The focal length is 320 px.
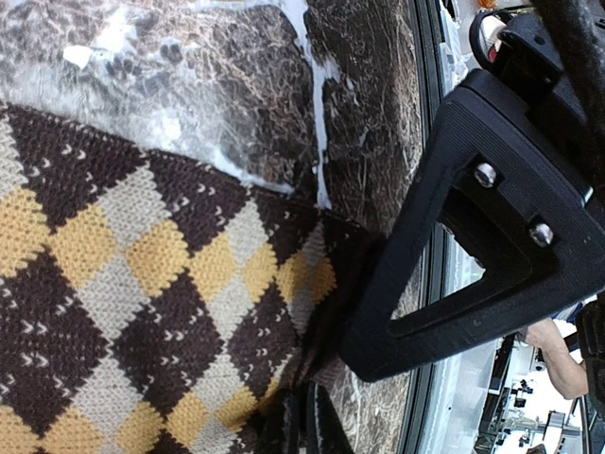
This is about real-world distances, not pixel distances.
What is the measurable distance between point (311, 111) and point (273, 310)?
0.064m

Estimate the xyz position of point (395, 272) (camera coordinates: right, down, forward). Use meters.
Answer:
(0.026, 0.012, 0.081)

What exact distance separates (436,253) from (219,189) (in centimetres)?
16.7

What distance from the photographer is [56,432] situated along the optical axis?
0.134ft

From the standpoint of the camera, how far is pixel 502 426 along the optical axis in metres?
2.144

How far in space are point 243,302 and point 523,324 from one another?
72 millimetres

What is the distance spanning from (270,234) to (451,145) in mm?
51

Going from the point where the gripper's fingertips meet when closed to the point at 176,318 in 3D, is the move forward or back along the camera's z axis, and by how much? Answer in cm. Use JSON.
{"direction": "back", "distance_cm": 2.9}

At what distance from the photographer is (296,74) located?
9.7cm

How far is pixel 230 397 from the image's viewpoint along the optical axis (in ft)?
0.242

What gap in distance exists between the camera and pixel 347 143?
11.9 cm

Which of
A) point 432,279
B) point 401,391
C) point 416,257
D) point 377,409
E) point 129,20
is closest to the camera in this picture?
point 129,20

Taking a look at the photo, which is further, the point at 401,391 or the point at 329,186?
the point at 401,391

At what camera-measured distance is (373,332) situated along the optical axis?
0.275 feet

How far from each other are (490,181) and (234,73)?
0.236 ft

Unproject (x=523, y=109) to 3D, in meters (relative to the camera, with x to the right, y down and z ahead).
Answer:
(0.058, -0.030, 0.064)

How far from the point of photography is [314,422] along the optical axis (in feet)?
0.234

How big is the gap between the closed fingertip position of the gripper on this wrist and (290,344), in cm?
2.0

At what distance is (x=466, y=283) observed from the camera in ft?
0.834

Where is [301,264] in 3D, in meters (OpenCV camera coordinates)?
(0.002, 0.010, 0.093)

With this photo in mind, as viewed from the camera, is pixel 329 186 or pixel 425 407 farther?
pixel 425 407

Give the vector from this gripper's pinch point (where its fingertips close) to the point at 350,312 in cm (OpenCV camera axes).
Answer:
(1.7, -2.5, 1.7)

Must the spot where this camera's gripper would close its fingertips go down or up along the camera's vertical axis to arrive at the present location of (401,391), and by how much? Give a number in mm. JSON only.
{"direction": "down", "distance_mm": 43}

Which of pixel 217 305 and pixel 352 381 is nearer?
pixel 217 305

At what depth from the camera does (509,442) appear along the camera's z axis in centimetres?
202.8

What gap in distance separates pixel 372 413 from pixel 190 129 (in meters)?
0.154

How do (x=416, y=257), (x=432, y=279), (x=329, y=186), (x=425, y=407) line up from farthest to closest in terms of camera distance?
(x=425, y=407) > (x=432, y=279) > (x=329, y=186) > (x=416, y=257)
